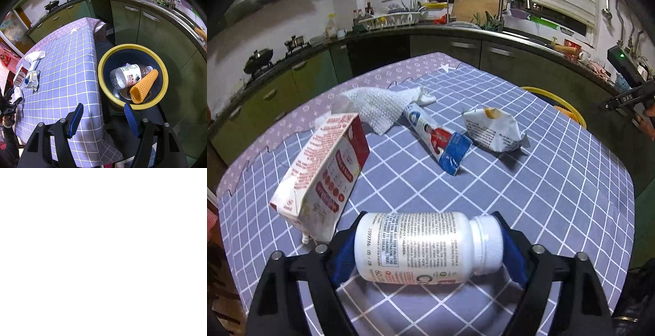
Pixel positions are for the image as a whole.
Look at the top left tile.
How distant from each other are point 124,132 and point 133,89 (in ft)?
2.328

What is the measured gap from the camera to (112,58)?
275 millimetres

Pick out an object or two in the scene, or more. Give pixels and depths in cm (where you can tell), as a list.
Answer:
- yellow-rimmed bin [164,72]: 19.9 cm
- orange foam net sleeve [143,86]
- clear plastic water bottle [127,77]

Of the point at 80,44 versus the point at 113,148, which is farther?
the point at 80,44

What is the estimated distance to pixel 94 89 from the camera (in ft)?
0.588

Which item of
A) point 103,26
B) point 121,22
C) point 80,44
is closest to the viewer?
point 80,44

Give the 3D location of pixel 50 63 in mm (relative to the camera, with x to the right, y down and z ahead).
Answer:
(-184, -79, 232)

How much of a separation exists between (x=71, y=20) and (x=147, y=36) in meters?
1.419

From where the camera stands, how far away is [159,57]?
1.328 ft

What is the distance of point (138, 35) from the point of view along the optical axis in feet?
1.584

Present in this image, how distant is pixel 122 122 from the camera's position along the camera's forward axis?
74.4 cm

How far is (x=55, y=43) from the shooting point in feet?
0.911

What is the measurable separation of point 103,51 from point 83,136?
1112mm

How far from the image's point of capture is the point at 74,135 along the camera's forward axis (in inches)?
5.56

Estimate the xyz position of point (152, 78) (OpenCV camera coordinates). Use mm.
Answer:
(153, -22, 210)

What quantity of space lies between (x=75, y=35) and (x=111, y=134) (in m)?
0.867

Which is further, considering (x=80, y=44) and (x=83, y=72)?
(x=80, y=44)

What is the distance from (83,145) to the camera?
131mm
